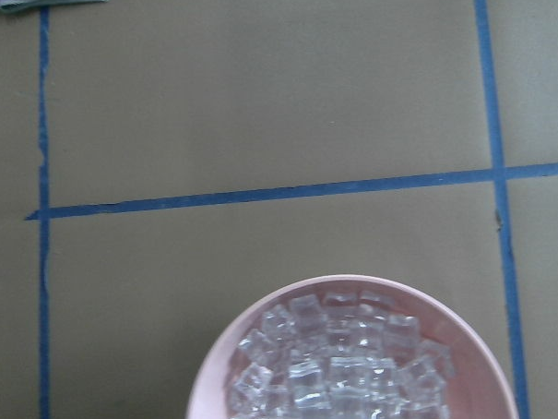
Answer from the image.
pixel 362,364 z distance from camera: 304 millimetres.
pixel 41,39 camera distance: 415 millimetres.
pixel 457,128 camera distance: 365 millimetres.
